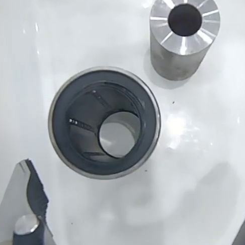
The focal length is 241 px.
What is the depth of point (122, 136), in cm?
17.7
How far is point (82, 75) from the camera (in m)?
0.111
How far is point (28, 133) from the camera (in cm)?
17.5
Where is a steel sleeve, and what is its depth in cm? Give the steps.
Pixel: (177, 59)
Opposite edges: (149, 33), (218, 33)
Size in pixels = 218 − 149 = 69 px
Physical size ≈ 3.7 cm
Distance from the camera = focal length × physical size ÷ size in pixels = 241 × 3.7 ÷ 69 = 12.9 cm
